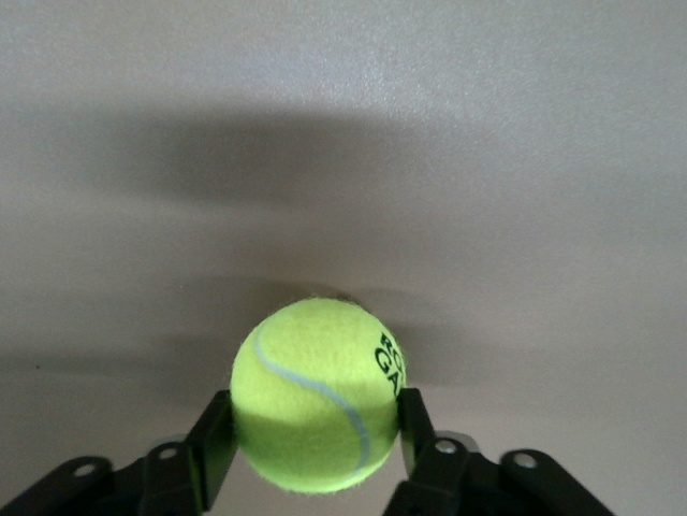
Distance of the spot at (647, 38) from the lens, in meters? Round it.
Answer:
0.14 m
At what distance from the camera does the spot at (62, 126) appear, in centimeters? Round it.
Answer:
15 cm
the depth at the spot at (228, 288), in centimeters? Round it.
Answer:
17 cm
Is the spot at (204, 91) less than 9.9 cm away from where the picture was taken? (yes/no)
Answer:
no
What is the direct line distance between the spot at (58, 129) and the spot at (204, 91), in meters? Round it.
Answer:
0.06 m
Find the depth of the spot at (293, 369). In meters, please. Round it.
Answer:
0.13 m
